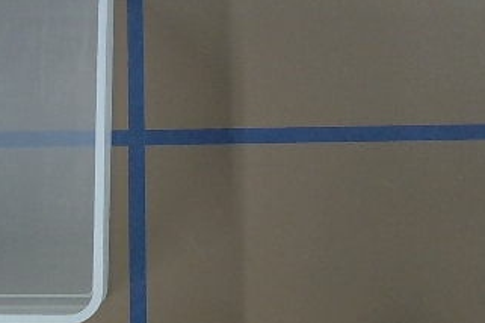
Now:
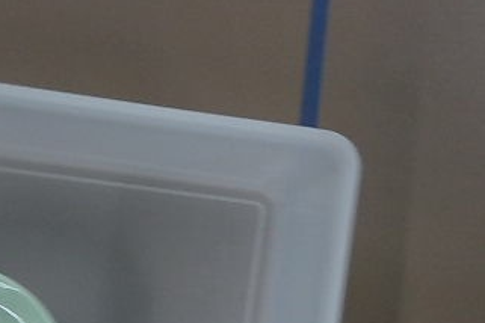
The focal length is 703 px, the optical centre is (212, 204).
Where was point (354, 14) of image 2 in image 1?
out of view
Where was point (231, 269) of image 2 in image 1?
[85, 25]
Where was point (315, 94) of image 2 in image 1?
out of view
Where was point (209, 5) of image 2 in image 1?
out of view
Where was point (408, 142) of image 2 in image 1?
out of view
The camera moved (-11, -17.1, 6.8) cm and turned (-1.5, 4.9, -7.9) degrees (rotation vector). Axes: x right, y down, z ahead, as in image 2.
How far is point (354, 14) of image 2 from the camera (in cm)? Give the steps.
Match in image 1: out of view, so can't triangulate
Depth ~ 39.7 cm
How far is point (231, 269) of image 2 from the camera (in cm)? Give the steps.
Match in image 1: (85, 25)
Lens distortion: small
Without the rotation = (85, 25) rotated by (1.5, -4.9, 7.9) degrees = (49, -19)
Shift in y = -19 - 269 = -288 px
Pixels from centre = -19 - 204 = -223 px
Depth = (focal length * move down - pixels from centre * move ahead) / shift = (703 * (-17.1) - (-223) * 6.8) / (-288) = (-12021.3 - (-1516.4)) / (-288) = -10504.9 / (-288) = 36.5 cm
